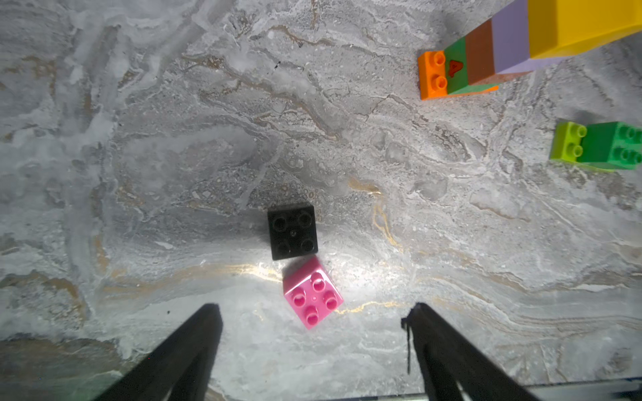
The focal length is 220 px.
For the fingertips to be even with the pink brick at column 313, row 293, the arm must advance 4.9 centimeters.
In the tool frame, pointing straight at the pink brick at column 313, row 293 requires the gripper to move down.
